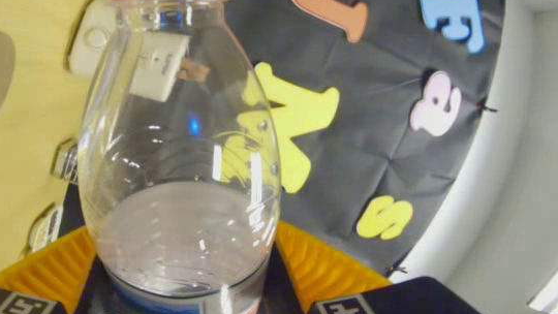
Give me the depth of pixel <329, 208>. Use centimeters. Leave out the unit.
110.1

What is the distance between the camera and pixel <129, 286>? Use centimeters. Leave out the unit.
9.8

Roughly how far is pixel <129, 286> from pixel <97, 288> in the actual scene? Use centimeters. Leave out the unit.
1.1

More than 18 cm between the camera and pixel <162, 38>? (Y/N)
N

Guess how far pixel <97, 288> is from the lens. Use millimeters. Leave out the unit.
95

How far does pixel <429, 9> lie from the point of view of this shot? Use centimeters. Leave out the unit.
100.9

